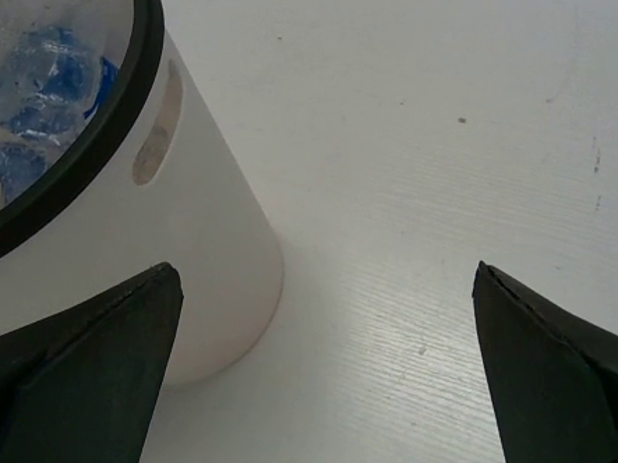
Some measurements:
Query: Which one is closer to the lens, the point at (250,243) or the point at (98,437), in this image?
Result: point at (98,437)
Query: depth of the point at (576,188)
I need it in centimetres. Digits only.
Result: 39.8
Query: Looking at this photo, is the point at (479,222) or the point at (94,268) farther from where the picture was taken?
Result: point at (479,222)
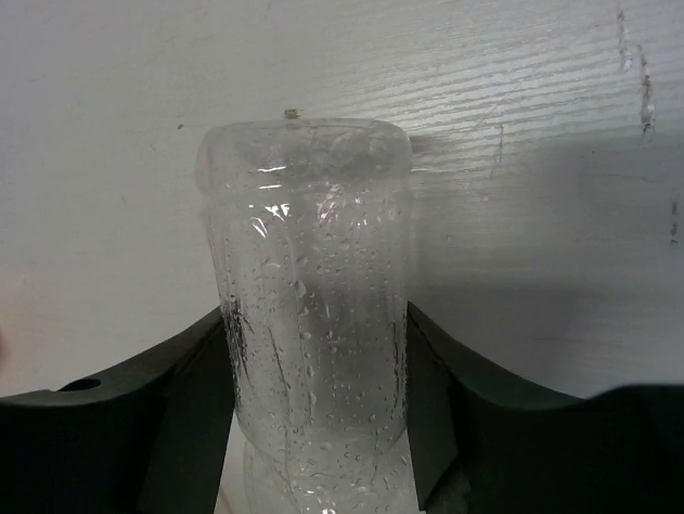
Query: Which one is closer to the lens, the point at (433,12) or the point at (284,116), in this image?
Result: point at (433,12)
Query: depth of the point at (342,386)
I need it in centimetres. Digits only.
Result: 13.8
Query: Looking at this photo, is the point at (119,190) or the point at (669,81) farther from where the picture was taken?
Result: point at (119,190)
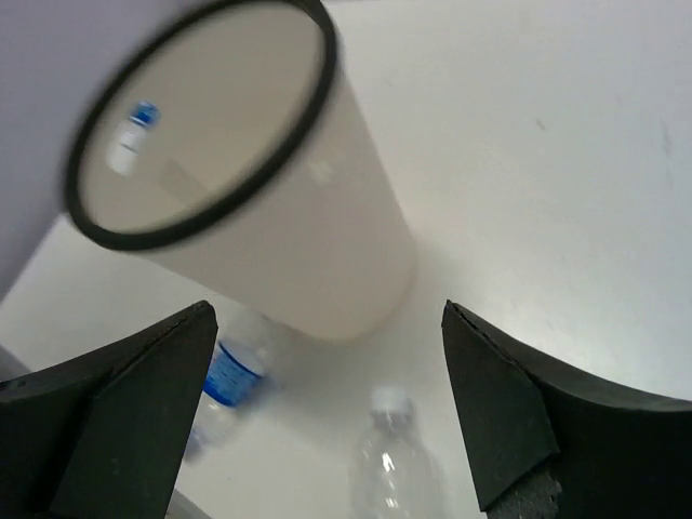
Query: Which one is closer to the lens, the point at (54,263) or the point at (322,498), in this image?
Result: point at (322,498)
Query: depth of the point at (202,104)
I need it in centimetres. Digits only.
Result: 32.0
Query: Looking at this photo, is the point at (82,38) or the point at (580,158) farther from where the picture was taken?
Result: point at (82,38)
